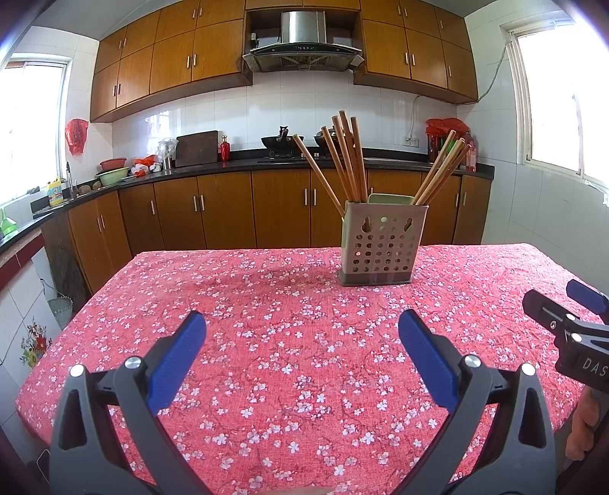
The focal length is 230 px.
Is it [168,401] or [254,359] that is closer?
[168,401]

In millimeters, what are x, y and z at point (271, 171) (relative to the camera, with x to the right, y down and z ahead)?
(-202, -497, 1439)

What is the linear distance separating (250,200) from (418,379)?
1465mm

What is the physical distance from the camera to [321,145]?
1620mm

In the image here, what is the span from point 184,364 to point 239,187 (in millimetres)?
1507

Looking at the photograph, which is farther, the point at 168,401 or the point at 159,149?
the point at 159,149

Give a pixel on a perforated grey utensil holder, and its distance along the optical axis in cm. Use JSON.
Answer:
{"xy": [381, 244], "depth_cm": 36.0}

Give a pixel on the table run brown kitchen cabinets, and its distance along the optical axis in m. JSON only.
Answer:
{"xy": [228, 205], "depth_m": 1.516}

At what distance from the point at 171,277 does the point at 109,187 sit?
1724 millimetres

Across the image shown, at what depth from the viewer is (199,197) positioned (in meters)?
1.482

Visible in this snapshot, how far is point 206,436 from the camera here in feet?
0.484

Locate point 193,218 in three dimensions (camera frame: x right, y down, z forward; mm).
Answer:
(-786, -219, 1540)

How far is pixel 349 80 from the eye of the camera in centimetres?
166.2

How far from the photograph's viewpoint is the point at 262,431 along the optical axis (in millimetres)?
161

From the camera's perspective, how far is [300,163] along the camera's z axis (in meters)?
1.428

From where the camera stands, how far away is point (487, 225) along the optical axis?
62.53 inches

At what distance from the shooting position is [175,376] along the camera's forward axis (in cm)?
7.3

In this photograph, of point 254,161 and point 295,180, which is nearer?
point 295,180

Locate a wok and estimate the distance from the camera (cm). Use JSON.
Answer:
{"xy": [281, 140], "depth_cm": 149.5}

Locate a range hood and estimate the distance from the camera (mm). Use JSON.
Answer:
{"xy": [302, 49], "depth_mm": 1197}

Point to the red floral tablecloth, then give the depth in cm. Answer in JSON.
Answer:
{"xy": [289, 343], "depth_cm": 27.0}

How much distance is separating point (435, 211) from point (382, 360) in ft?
5.471
